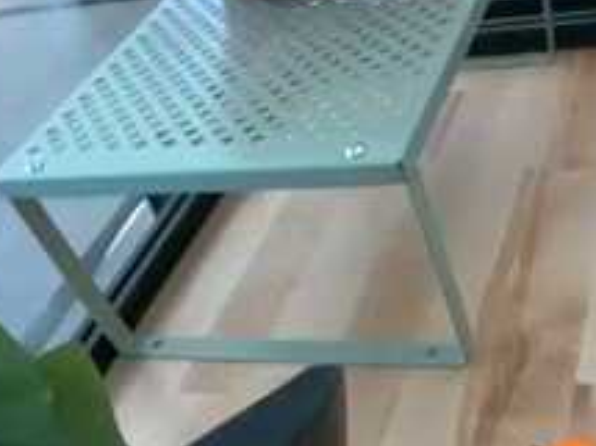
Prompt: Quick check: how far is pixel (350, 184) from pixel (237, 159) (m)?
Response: The distance of pixel (350, 184) from pixel (237, 159) is about 0.057 m.

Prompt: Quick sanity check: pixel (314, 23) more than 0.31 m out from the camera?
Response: Yep

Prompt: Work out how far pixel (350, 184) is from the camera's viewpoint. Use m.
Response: From the viewpoint of this photo, pixel (350, 184) is 0.379 m away.

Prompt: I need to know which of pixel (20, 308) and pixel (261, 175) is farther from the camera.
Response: Of pixel (20, 308) and pixel (261, 175), the more distant from the viewpoint is pixel (20, 308).

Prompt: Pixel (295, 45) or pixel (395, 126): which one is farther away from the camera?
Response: When pixel (295, 45) and pixel (395, 126) are compared by camera distance, the farther is pixel (295, 45).

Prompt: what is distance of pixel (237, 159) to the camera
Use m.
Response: Measured from the camera, pixel (237, 159) is 0.407 m away.

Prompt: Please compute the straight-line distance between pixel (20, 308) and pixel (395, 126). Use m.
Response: The distance of pixel (20, 308) from pixel (395, 126) is about 1.918 m.

